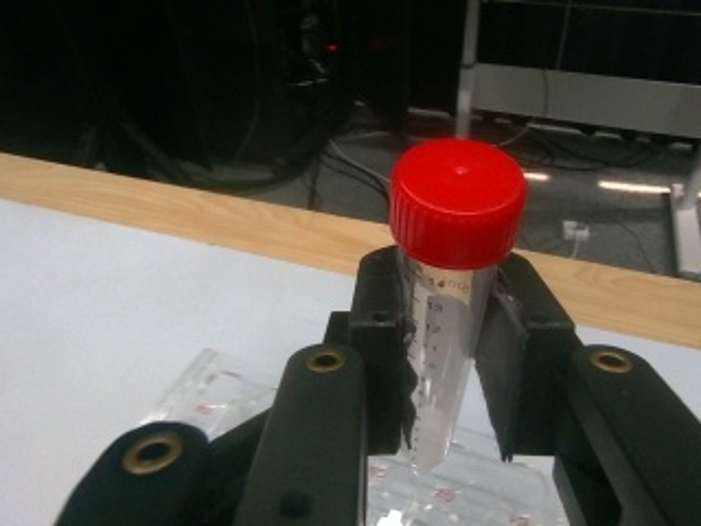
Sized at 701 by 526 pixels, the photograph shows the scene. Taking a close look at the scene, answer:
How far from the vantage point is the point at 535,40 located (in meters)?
1.654

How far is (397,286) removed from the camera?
0.269 feet

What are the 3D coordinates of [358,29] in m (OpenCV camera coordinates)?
(0.035, -0.950, 1.934)

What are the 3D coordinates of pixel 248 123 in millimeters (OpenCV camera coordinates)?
(-317, -439, 1533)

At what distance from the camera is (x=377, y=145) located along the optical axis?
6.375 ft

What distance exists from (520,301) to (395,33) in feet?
5.305

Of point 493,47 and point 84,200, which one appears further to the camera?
point 493,47

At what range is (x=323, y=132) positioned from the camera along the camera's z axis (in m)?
1.916

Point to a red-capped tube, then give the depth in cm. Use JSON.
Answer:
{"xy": [454, 296], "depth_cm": 7.1}

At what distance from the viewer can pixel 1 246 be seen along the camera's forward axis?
1.350 feet

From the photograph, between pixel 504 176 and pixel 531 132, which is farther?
pixel 531 132

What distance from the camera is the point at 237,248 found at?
42.6 cm

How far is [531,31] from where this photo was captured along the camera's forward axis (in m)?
1.642

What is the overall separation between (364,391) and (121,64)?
5.435 feet

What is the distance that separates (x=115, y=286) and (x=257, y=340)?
0.128m

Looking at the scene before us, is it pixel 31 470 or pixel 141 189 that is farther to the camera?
pixel 141 189

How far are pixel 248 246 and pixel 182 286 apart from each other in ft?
0.270

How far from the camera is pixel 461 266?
2.43 inches
